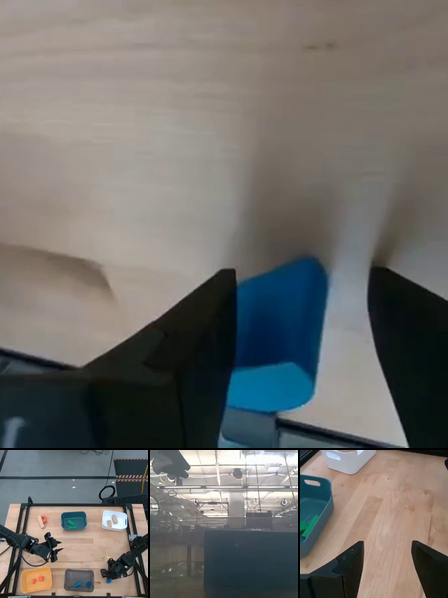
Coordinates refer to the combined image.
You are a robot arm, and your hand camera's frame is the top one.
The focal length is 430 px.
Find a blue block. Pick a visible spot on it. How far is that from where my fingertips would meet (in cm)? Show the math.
Where the fingertips would meet: at (300, 283), depth ≈ 10.9 cm
Blue block: at (277, 322), depth ≈ 10.4 cm
Ahead = object depth − fingertip depth = 10.4 − 10.9 = -0.5 cm
Right of the fingertips ≈ -0.6 cm
Down from the fingertips ≈ 0.9 cm
Total distance = √(ahead² + right² + down²) = √((-0.5)² + (-0.6)² + 0.9²) = 1.2 cm
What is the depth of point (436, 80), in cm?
6.9
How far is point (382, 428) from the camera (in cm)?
17.6
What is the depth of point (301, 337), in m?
0.100
